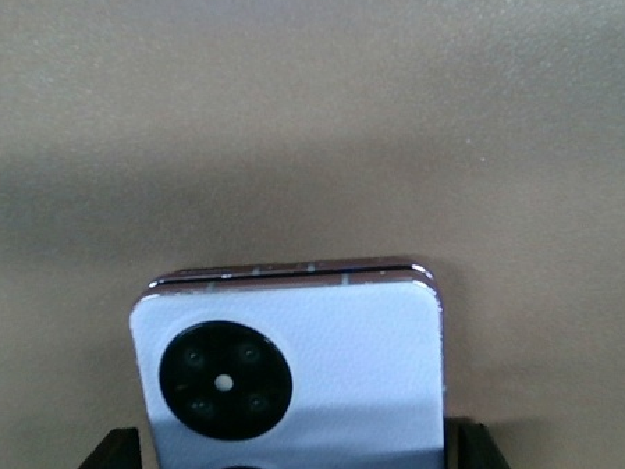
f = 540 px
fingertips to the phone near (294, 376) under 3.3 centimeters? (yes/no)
no

